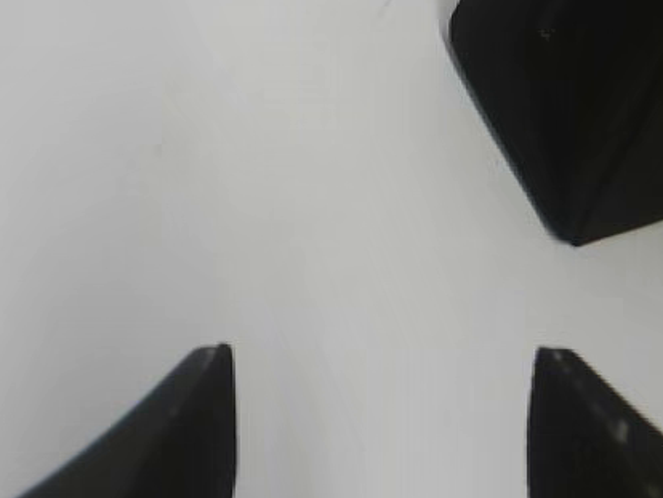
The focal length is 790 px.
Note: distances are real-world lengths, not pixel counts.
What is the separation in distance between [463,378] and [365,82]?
6.92 inches

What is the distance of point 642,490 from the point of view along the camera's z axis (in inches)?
3.17

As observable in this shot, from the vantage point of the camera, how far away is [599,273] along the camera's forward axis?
1.343ft

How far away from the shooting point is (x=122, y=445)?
0.296 feet

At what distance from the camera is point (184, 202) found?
41.4 centimetres

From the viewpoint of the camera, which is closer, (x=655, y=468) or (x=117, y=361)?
(x=655, y=468)

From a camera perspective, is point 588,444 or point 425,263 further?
point 425,263

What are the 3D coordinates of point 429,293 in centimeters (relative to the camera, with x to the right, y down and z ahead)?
(5.0, 2.3, 40.2)

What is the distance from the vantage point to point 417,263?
40.7cm

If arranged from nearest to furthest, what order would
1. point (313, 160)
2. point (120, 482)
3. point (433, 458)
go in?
1. point (120, 482)
2. point (433, 458)
3. point (313, 160)

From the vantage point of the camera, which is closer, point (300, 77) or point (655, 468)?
point (655, 468)

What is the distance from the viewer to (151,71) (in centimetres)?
44.2

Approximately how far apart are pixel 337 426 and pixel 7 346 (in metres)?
0.16

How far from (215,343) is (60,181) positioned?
12.0 cm

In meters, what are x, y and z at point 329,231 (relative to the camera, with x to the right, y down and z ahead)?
(-0.001, -0.009, 0.412)

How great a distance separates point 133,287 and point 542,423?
312mm

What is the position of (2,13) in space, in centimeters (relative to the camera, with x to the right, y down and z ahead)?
(-18.7, -13.4, 45.2)

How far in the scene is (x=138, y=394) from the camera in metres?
0.38

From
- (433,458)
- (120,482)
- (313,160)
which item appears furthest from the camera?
(313,160)

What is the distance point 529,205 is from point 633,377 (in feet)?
0.33

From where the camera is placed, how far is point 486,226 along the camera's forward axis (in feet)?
1.37

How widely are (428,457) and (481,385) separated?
43 mm

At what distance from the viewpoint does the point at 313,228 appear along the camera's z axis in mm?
412
